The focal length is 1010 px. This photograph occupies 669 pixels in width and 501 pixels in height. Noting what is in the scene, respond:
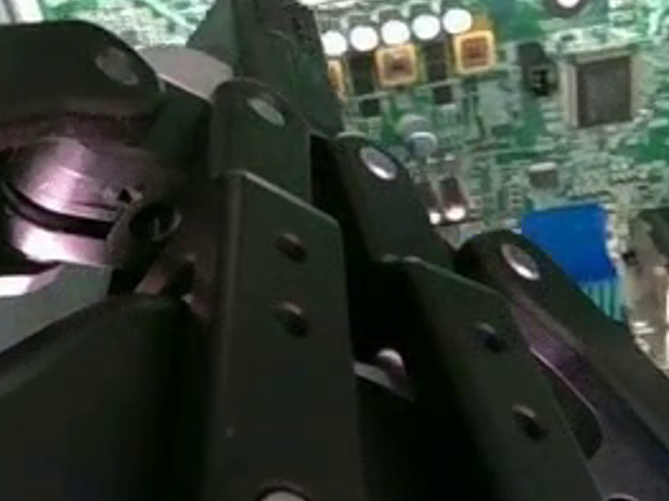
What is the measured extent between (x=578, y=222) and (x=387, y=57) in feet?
0.259

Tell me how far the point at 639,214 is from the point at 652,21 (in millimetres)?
62

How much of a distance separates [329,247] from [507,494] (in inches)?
1.11

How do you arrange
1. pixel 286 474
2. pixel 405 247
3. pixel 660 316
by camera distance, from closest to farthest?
pixel 286 474 → pixel 405 247 → pixel 660 316

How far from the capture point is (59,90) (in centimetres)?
10.1

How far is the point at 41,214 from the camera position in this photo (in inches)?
4.34

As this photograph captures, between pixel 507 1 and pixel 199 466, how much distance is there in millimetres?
199

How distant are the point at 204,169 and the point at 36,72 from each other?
2.0cm

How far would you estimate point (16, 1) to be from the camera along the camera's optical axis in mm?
238

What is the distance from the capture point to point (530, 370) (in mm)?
100

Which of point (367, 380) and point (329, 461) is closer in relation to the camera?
point (329, 461)

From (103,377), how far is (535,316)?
5.7cm

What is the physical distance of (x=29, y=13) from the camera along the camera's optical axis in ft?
0.787

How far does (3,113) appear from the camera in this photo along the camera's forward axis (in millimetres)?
94

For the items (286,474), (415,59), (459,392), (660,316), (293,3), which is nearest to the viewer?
(286,474)

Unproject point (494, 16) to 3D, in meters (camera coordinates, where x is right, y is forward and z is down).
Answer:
(0.039, 0.248, -0.057)

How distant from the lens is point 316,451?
2.92 inches

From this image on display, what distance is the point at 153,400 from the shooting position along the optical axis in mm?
79

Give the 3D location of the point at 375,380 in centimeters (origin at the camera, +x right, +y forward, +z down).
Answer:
(0.4, 9.9, 1.2)

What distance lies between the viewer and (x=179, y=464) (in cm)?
7.2

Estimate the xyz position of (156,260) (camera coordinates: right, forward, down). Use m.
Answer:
(-0.019, 0.106, 0.001)
